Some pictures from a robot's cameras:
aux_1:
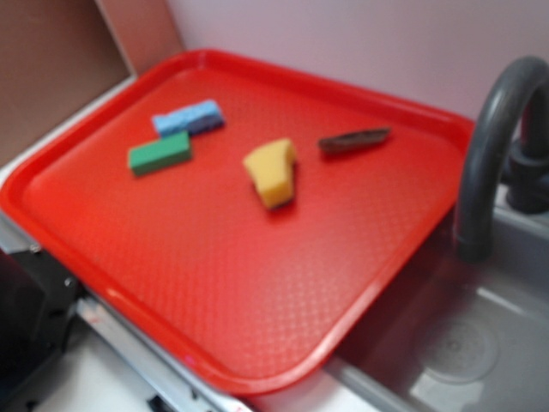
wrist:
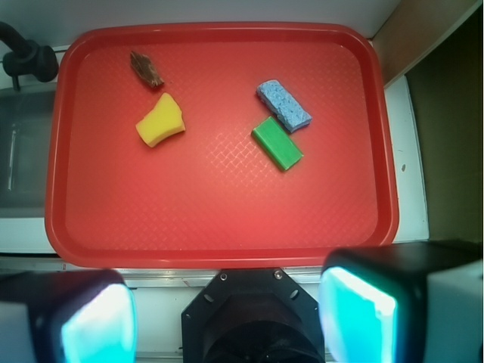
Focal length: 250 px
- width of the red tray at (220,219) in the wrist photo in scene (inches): 16.2
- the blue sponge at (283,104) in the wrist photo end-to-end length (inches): 2.8
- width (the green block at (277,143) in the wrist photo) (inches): 1.3
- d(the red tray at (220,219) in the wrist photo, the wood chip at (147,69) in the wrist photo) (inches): 8.1
